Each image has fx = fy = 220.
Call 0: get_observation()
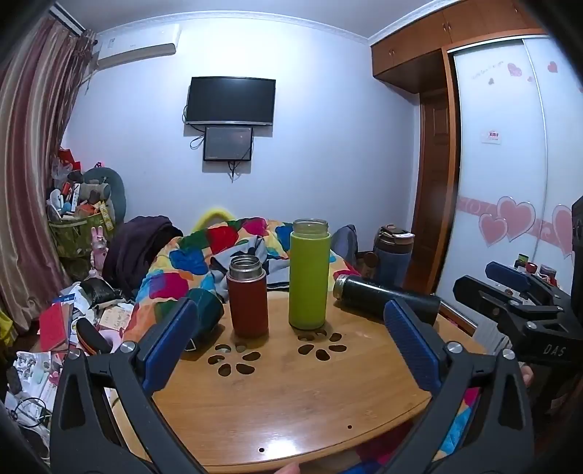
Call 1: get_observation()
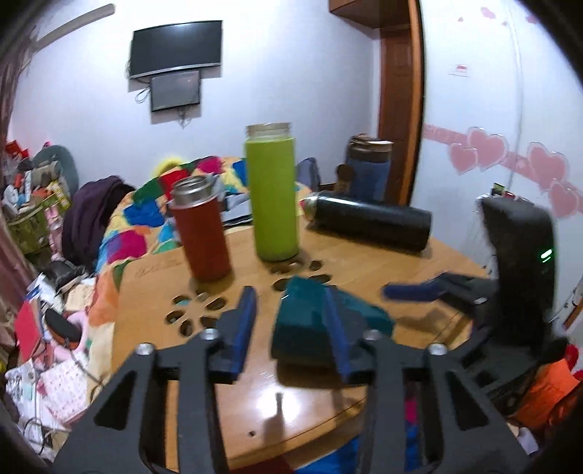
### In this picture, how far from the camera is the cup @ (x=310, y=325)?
5.6 inches

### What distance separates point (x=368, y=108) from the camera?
86.3 inches

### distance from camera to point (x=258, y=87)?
63.0 inches

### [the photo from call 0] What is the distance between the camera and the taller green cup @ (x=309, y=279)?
13.3 inches

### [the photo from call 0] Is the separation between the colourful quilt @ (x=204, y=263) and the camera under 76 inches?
yes

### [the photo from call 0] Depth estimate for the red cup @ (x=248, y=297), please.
12.3 inches

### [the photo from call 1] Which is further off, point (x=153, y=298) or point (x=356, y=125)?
point (x=356, y=125)

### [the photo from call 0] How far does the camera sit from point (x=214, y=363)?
10.7 inches

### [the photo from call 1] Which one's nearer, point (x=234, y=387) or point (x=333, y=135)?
point (x=234, y=387)

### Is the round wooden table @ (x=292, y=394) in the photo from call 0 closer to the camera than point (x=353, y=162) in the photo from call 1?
yes

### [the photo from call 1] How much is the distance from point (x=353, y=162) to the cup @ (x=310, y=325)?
11.5 inches

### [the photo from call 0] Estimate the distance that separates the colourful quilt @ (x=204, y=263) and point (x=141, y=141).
58.5 inches

